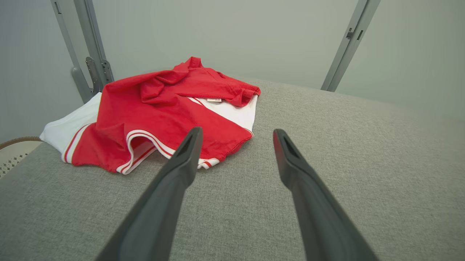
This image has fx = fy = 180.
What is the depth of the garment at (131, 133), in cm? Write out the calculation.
True size ≈ 28.9 cm
Opposite edges: (61, 156), (260, 93)
Size in pixels = sqrt((260 - 61)^2 + (156 - 93)^2) = 209 px
Distance = focal length * true size / size in pixels = 180 * 28.9 / 209 = 24.9 cm
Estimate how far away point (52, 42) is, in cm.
49.2
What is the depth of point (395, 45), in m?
0.575
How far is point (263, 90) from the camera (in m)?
0.366
